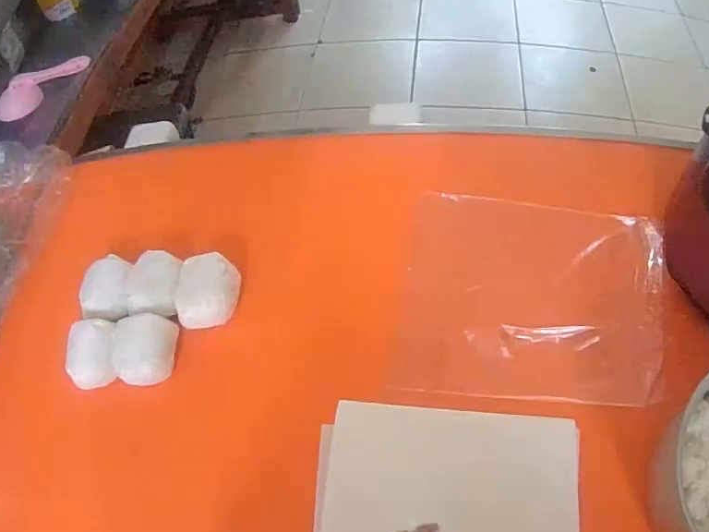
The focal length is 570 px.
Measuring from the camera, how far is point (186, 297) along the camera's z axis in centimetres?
63.7

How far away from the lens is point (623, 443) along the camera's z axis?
515mm

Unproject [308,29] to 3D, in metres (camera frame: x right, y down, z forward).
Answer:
(-0.216, -0.947, 2.135)

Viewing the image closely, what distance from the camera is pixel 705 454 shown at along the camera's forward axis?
0.440 m

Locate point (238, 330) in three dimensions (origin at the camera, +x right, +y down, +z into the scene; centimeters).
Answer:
(-13.3, 7.0, 63.7)

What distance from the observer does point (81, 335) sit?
1.980 feet

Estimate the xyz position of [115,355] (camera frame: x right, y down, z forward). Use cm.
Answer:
(-27.6, 8.9, 60.3)

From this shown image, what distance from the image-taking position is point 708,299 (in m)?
0.523

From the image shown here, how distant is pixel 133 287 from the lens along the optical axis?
640 mm

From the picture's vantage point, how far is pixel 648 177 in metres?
0.681

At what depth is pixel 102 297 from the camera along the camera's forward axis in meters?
0.642

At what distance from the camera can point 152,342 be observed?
0.617 meters
